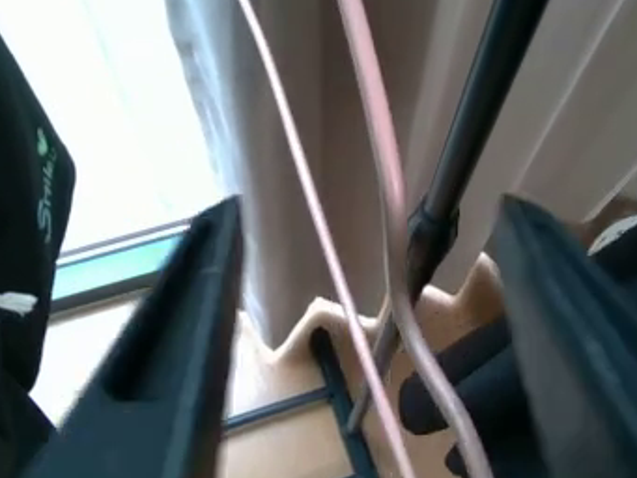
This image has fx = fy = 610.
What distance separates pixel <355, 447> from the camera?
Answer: 107.9 cm
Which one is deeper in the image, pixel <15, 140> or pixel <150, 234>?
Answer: pixel <150, 234>
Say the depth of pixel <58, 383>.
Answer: 115.1 cm
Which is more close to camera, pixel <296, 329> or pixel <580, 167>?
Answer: pixel <580, 167>
